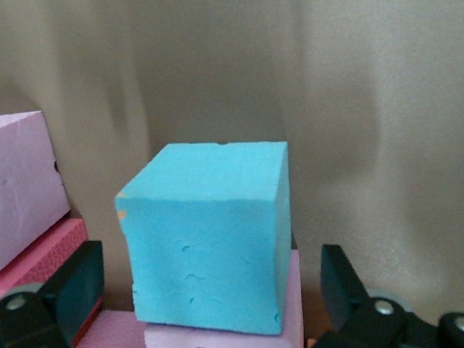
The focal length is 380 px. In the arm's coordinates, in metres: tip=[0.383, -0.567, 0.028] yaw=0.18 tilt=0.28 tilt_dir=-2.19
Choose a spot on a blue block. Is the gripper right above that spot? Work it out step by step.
Blue block: at (209, 240)
Going straight down, the gripper lands at: (213, 264)
Gap right in the picture ~ 0.006 m
Gap up in the picture ~ 0.025 m
Picture right, in the arm's axes = (cos(yaw), sin(yaw)) = (cos(0.18), sin(0.18)) = (0.984, 0.179)
Picture up, in the arm's axes = (-sin(yaw), cos(yaw)) = (-0.179, 0.984)
Move = gap right * picture right + gap up * picture up = 0.006 * (0.984, 0.179) + 0.025 * (-0.179, 0.984) = (0.001, 0.026) m
Target = tip + move = (0.383, -0.567) + (0.001, 0.026) = (0.384, -0.541) m
Length of the move = sqrt(0.001**2 + 0.026**2) = 0.026 m
Lined up (within 0.02 m)? 0.026 >= 0.02, so no
